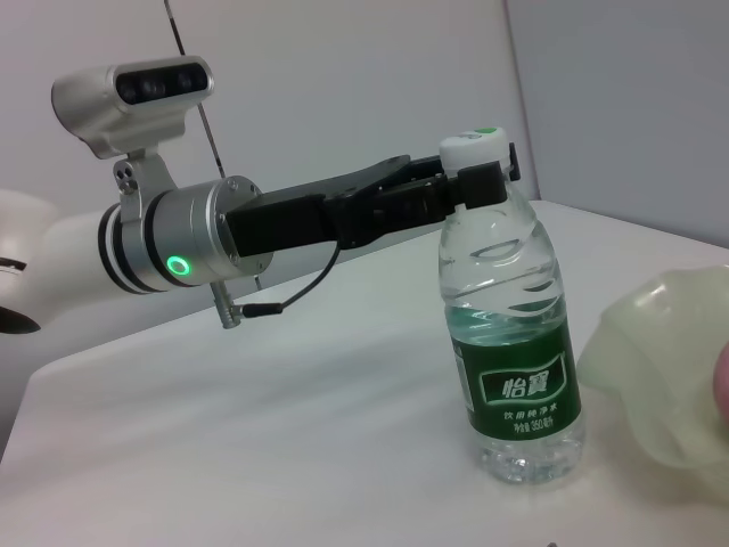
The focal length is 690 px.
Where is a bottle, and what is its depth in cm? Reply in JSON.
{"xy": [502, 293], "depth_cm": 31.7}
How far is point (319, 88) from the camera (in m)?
0.73
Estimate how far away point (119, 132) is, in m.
0.36
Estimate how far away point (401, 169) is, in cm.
34.0
